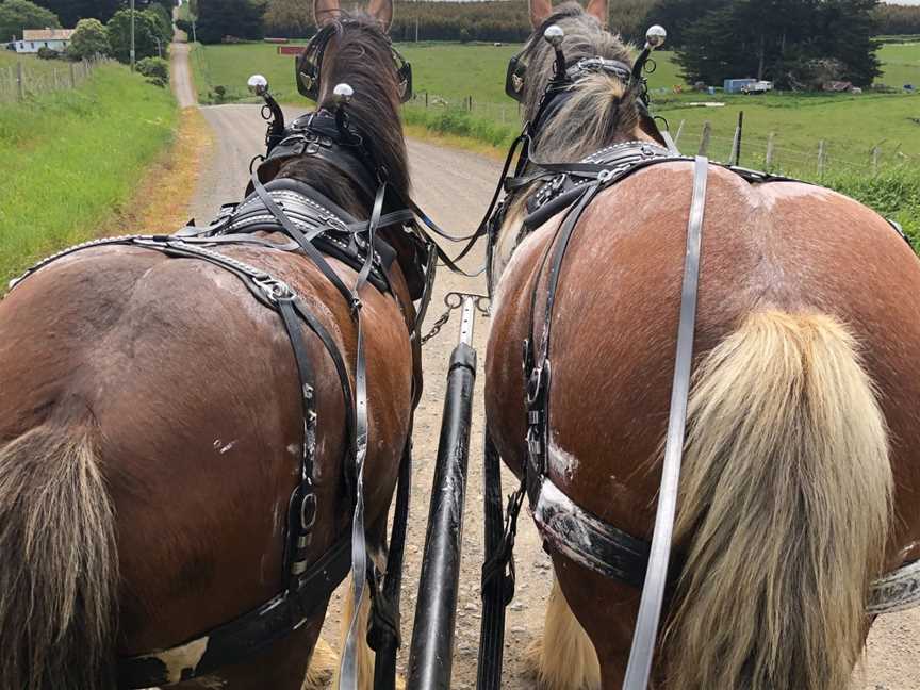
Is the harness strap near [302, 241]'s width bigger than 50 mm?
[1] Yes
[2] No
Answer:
2
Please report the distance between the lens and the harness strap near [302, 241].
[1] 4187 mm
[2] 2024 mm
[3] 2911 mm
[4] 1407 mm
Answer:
3
